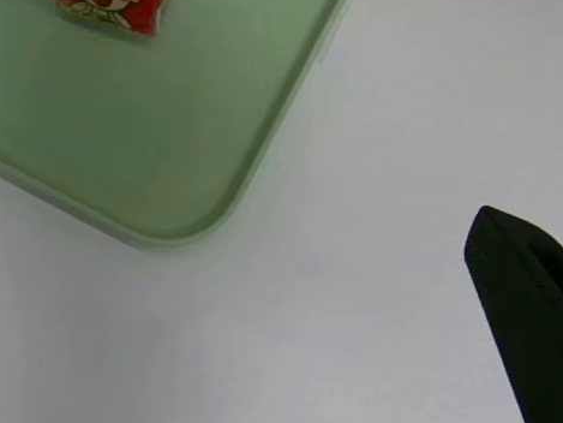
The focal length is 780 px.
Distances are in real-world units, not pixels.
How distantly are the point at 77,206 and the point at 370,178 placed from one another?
0.13 meters

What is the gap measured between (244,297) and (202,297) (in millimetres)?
19

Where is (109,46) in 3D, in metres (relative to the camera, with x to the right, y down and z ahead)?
(-0.079, -0.076, 0.357)

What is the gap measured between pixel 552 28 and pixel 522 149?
5.7 cm

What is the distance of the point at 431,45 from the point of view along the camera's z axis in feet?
1.25

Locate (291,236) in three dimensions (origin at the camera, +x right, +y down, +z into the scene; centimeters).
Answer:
(0.3, 1.1, 35.9)

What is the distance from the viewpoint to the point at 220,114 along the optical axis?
360mm

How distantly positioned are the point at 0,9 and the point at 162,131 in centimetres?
9.6

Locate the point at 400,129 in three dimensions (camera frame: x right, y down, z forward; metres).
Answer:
(0.050, -0.036, 0.373)

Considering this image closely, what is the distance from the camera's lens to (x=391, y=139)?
14.62 inches

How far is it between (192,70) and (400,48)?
0.09m

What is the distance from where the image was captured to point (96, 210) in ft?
1.14

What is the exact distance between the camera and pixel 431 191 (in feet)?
1.22

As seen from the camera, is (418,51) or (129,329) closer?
(129,329)

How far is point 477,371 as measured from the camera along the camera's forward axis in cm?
36.2

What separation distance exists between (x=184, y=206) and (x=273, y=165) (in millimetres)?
44

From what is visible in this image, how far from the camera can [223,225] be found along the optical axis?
355 millimetres

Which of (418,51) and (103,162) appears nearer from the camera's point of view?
(103,162)

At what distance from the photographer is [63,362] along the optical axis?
33.6cm

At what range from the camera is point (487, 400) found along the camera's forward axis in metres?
0.36
